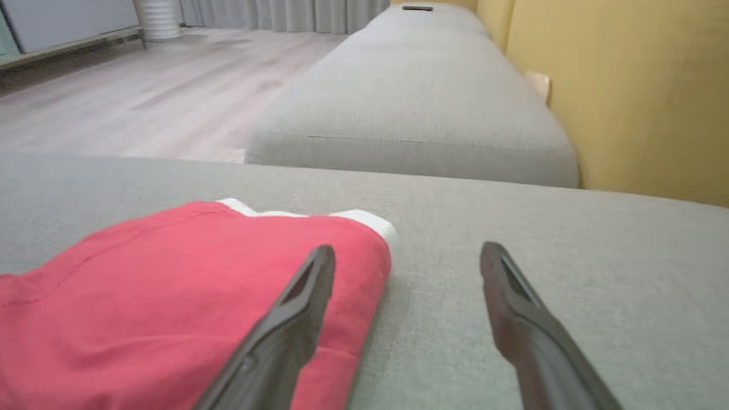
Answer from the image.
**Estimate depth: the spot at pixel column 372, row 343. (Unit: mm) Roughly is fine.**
About 197 millimetres.

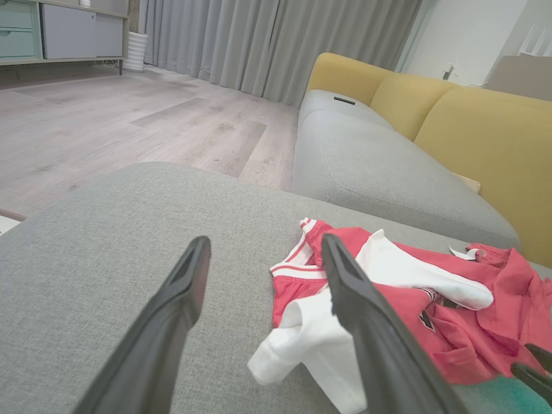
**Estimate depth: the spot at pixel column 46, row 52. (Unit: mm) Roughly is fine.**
About 1699 millimetres.

